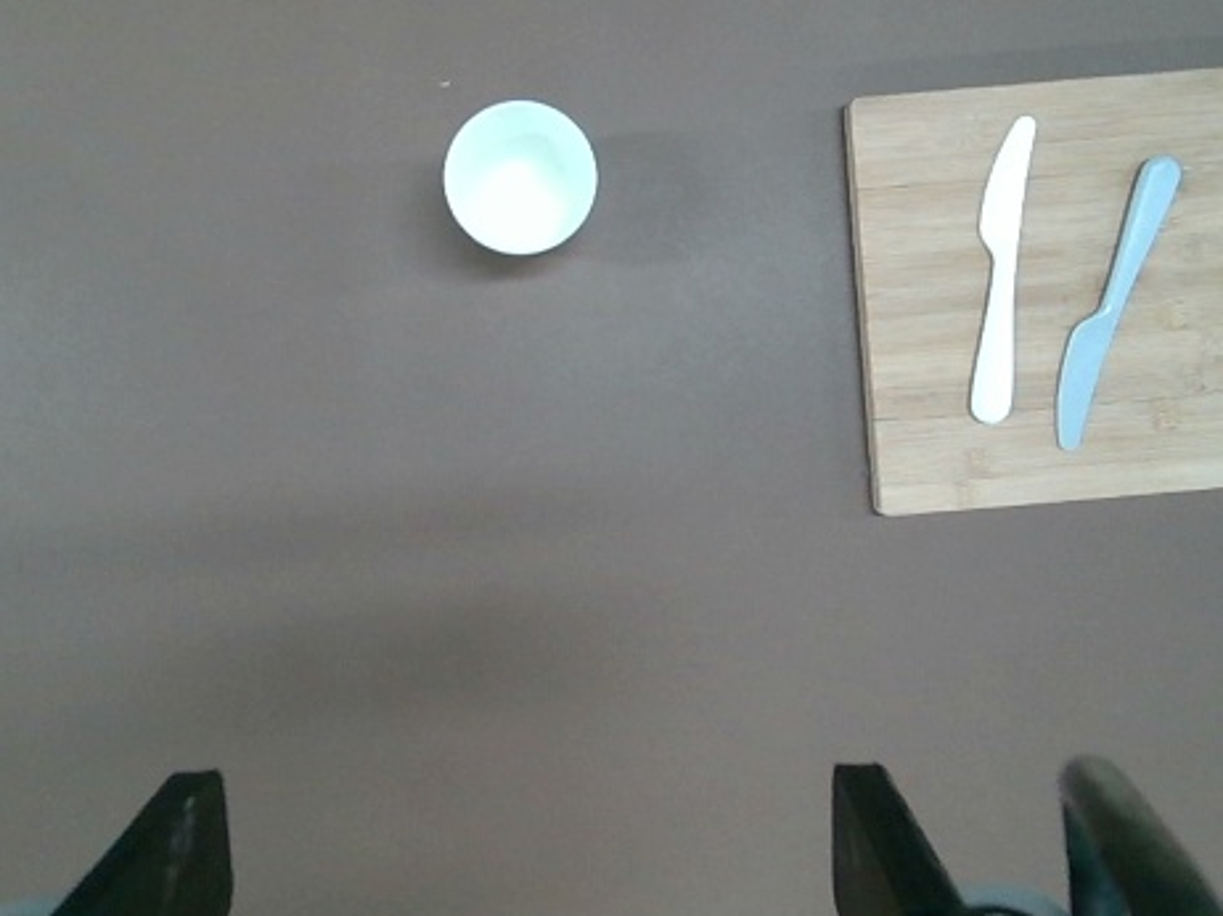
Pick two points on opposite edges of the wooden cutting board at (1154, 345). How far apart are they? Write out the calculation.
True size ≈ 23.6 cm
Endpoints: (1134, 78), (1166, 490)
Size in pixels = √((1166 − 1134)² + (490 − 78)²) = 413 px
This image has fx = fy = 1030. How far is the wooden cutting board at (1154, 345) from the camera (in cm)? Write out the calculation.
Distance from the camera = focal length × true size ÷ size in pixels = 1030 × 23.6 ÷ 413 = 58.9 cm
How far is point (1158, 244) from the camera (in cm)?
58.0
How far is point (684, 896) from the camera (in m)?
0.610
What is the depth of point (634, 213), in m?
0.595
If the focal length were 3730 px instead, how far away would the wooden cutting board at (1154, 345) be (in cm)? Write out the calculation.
Distance from the camera = focal length × true size ÷ size in pixels = 3730 × 23.6 ÷ 413 = 213.1 cm
